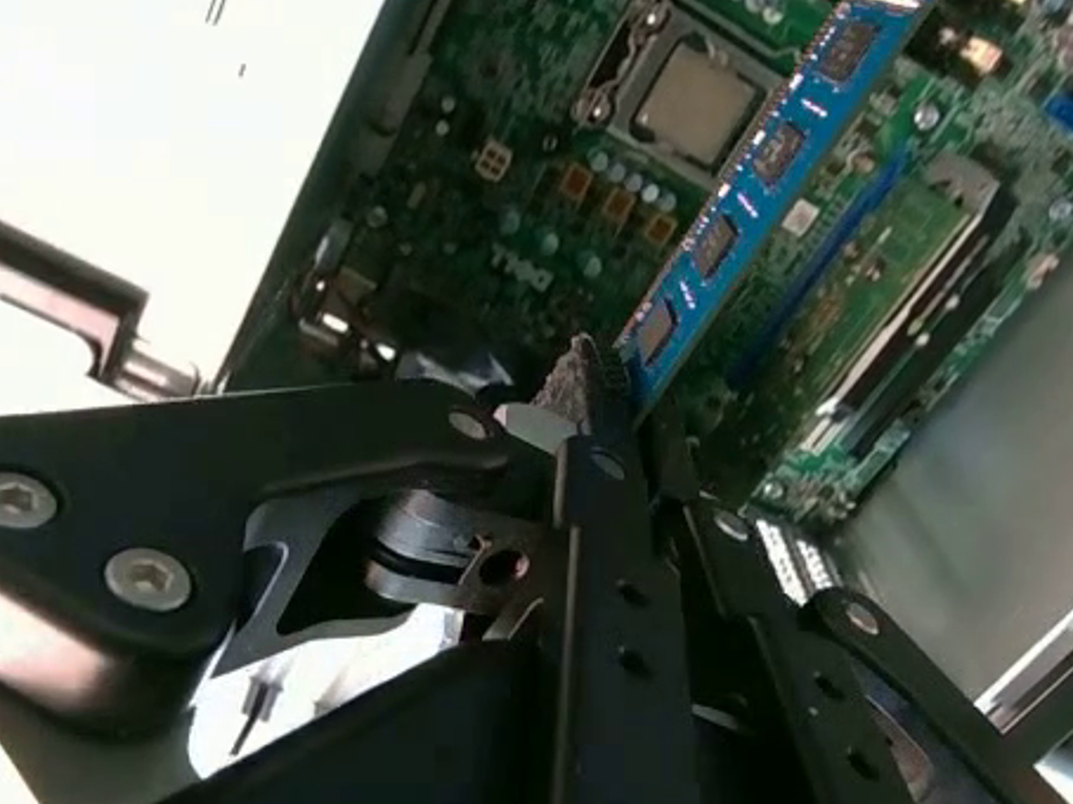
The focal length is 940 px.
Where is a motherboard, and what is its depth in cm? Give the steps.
Pixel: (603, 55)
Opposite edges: (414, 45), (1062, 253)
Span in the image = √((1062 − 414)² + (253 − 45)²) = 681 px
Real span ≈ 25.5 cm
Distance from the camera = focal length × real span / span in the image = 940 × 25.5 / 681 = 35.2 cm
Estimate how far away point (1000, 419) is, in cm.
35.9
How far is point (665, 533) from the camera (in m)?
0.129
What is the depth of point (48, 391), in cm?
21.9
